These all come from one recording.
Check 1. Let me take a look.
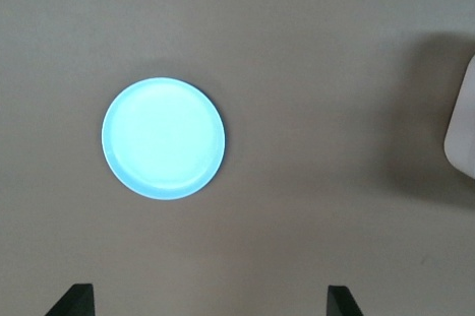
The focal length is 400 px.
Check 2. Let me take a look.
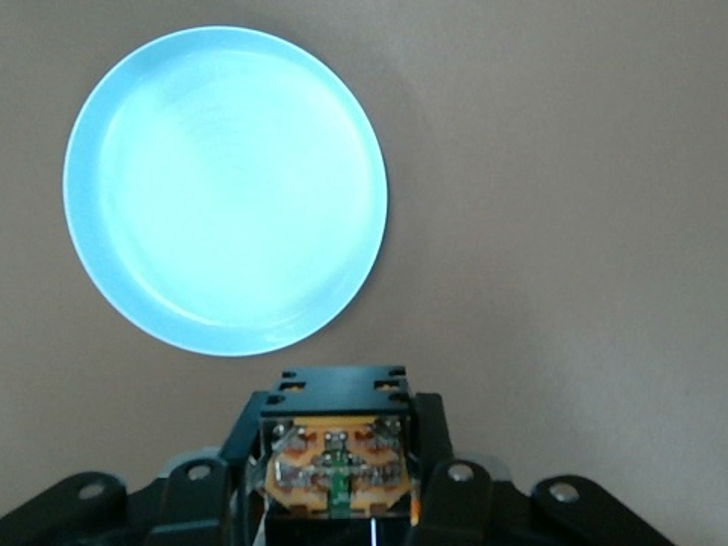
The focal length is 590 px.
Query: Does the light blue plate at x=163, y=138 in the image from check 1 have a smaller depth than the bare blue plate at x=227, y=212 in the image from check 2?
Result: No
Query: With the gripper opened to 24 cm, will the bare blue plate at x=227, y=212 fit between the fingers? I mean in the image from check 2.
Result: Yes
